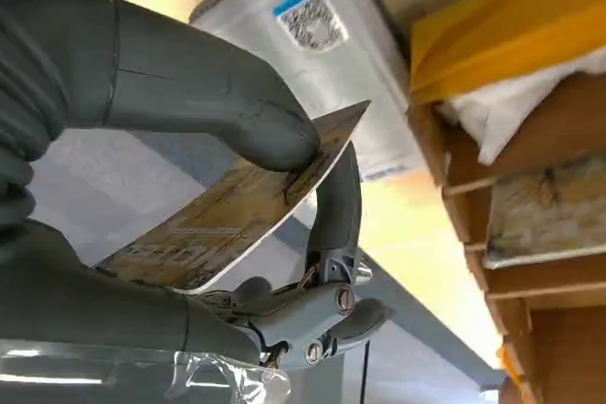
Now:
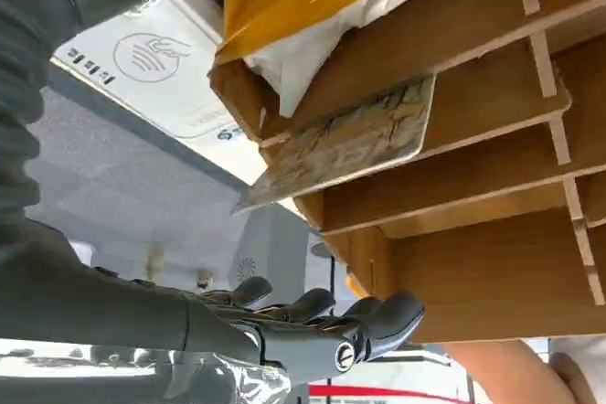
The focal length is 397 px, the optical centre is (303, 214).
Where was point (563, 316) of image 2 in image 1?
out of view
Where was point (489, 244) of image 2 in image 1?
out of view
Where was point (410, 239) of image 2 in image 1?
[555, 311]
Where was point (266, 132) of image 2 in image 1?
[455, 178]
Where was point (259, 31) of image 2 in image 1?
[474, 72]
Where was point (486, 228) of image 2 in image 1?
out of view
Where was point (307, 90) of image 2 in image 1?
[509, 137]
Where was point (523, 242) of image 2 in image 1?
out of view
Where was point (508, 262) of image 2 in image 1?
out of view
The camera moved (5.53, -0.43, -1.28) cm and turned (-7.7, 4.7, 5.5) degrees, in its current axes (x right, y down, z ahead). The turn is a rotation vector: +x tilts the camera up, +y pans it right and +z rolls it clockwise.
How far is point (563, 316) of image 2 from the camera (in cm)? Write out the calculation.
Same point in image 1: out of view, so can't triangulate
Estimated depth ≈ 17.9 cm
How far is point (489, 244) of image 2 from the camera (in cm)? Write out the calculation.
Same point in image 1: out of view, so can't triangulate
Estimated depth ≈ 21.2 cm
